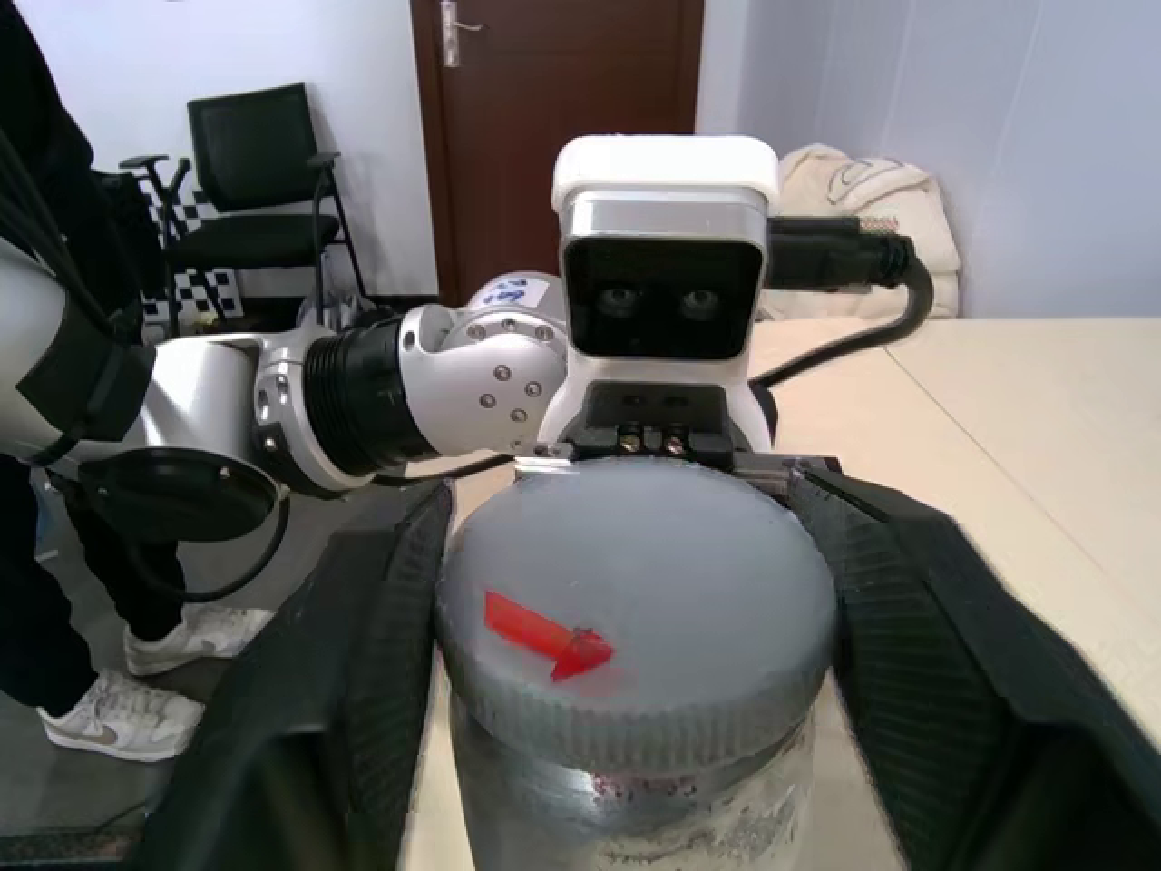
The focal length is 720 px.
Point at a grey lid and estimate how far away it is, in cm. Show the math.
Pixel: (702, 581)
Endpoints: (438, 616), (833, 616)
Span in the image = 833 - 438 = 395 px
True span: about 4.5 cm
Depth = focal length * true span / span in the image = 720 * 4.5 / 395 = 8.2 cm
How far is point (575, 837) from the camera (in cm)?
7.8
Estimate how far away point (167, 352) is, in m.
0.267
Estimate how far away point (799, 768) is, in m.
0.085
